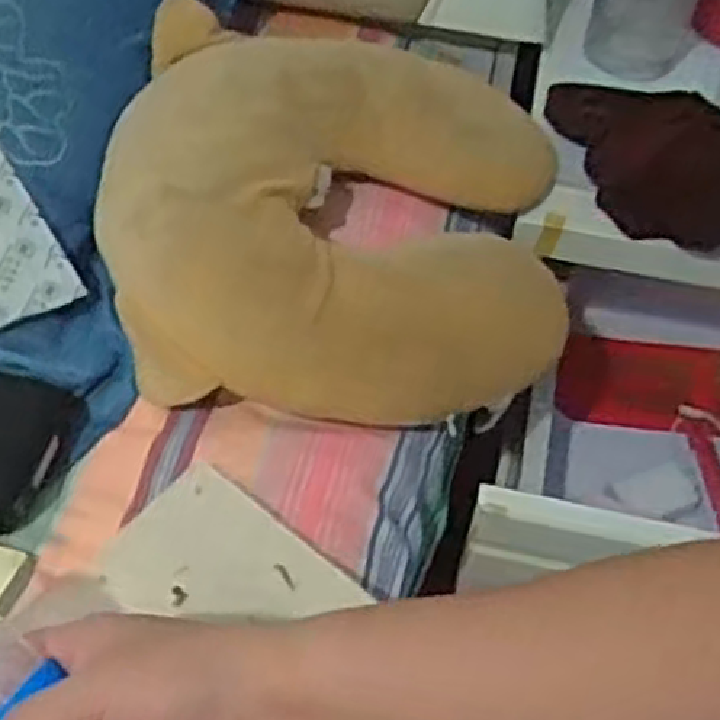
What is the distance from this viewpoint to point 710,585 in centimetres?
38.6

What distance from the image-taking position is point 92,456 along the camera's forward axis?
1.881 ft

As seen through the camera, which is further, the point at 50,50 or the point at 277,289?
the point at 50,50

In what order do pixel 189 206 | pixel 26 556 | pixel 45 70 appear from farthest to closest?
1. pixel 45 70
2. pixel 189 206
3. pixel 26 556

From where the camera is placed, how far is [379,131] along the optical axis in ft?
2.19

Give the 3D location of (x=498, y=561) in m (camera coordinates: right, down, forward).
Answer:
(0.083, 0.121, 0.634)

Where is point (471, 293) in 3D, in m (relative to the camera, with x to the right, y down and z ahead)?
(0.063, -0.037, 0.601)

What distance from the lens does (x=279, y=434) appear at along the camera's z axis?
57.9 cm

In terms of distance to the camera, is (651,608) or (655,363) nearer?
(651,608)

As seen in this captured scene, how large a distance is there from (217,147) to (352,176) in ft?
0.34

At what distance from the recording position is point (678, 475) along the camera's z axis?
76.8 centimetres

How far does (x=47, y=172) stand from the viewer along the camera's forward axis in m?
0.62

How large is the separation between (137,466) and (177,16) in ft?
1.01

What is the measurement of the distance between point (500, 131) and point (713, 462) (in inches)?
11.73

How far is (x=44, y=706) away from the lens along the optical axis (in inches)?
14.47

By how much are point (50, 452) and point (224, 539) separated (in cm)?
10.9

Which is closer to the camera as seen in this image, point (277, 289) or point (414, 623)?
point (414, 623)

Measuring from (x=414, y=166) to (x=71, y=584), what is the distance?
336 mm

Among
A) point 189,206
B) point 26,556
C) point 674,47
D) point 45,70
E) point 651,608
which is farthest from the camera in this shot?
point 674,47

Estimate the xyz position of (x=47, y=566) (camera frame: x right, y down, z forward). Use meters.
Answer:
(-0.154, 0.102, 0.518)

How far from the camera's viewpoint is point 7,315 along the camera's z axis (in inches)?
22.96

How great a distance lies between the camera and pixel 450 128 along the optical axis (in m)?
0.68

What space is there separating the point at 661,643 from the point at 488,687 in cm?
6.4
